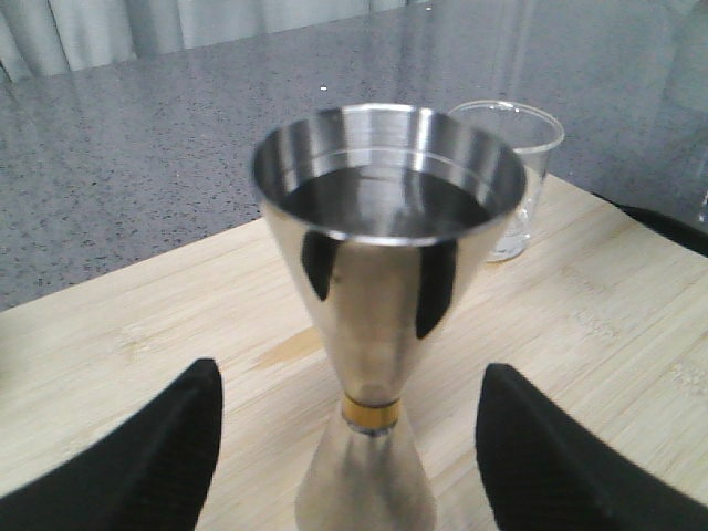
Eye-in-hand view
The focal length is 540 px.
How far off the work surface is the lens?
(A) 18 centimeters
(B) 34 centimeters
A
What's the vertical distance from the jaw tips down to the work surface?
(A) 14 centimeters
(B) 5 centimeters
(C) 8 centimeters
C
